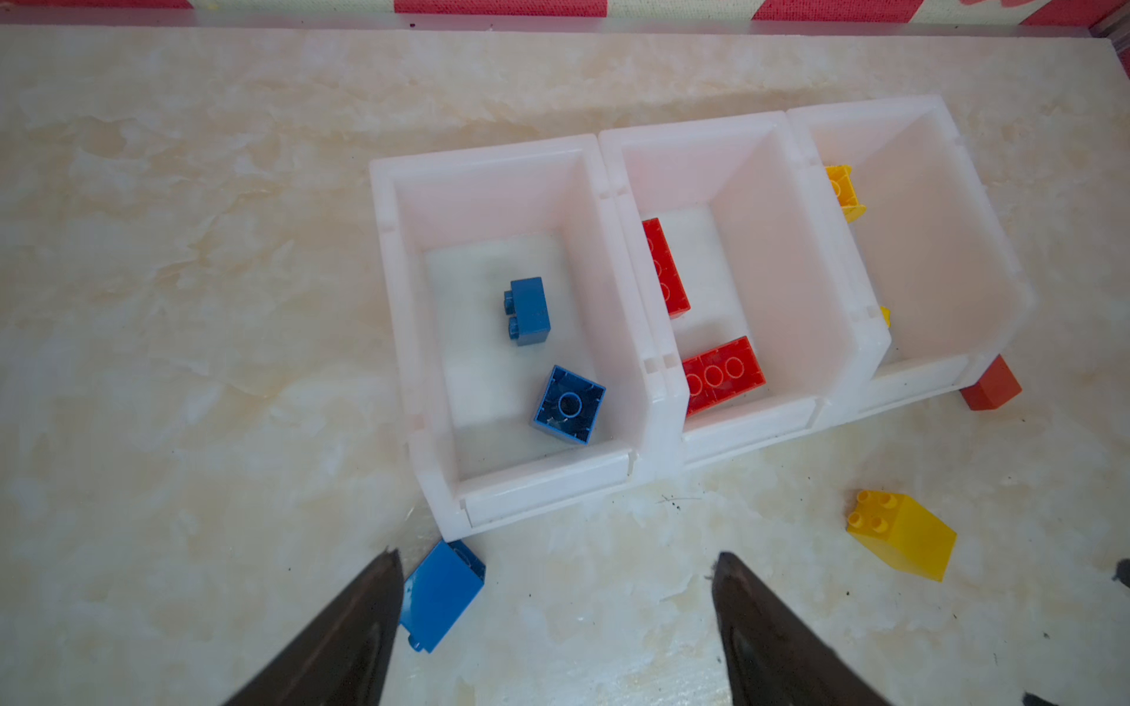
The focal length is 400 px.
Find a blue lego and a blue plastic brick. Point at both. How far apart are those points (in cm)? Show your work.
Blue lego: at (524, 302), depth ≈ 23.8 cm
Blue plastic brick: at (445, 584), depth ≈ 20.2 cm
Difference across the image ≈ 14.3 cm
Depth difference = 23.8 − 20.2 = 3.6 cm
Total distance = √(difference across the image² + depth difference²) = √(14.3² + 3.6²) = 14.7 cm
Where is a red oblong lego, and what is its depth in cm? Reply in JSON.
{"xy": [727, 366], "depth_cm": 26.1}
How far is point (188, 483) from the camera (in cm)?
22.3
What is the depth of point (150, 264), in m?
0.25
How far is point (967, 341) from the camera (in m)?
0.26
